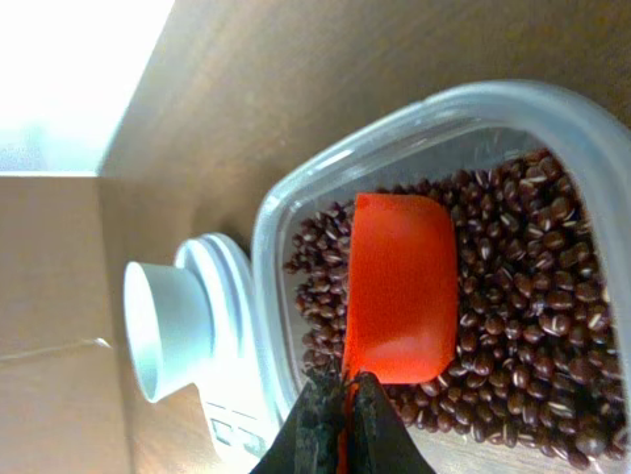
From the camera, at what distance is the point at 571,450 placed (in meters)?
0.109

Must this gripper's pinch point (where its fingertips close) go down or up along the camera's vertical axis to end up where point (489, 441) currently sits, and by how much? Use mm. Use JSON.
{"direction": "down", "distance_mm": 33}

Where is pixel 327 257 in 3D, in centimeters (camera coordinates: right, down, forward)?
(0.6, 0.9, 18.7)

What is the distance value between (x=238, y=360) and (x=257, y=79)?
230 millimetres

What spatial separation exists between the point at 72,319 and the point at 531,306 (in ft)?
3.788

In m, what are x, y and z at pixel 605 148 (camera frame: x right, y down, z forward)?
(0.056, -0.017, 0.078)

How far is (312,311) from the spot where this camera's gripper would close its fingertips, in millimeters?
101

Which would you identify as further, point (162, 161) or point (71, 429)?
point (71, 429)

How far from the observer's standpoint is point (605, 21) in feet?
0.446

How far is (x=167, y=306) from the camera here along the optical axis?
0.343 m

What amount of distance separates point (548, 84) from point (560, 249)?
7.2 centimetres

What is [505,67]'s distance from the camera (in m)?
0.168

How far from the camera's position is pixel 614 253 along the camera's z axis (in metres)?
0.076

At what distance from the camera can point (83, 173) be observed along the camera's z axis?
1099 mm

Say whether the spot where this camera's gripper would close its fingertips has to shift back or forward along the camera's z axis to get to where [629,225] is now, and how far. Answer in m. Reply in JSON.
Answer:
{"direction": "back", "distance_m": 0.020}

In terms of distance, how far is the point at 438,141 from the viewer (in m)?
0.126

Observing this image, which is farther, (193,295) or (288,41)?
(193,295)

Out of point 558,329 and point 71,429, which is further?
point 71,429

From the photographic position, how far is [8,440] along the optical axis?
38.46 inches

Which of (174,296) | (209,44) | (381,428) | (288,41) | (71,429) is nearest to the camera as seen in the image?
(381,428)

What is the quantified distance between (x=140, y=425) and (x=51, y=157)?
607mm

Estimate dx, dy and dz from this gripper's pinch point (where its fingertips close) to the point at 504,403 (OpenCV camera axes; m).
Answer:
(0.053, 0.019, 0.038)

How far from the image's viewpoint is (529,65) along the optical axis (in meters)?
0.160

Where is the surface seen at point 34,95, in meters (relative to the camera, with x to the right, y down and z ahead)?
(-0.447, -0.227, 0.717)

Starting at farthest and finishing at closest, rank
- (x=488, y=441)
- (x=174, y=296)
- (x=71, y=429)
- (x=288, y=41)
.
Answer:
1. (x=71, y=429)
2. (x=174, y=296)
3. (x=288, y=41)
4. (x=488, y=441)

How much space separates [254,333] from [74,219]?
93.6 cm

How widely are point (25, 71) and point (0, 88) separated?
7.1 cm
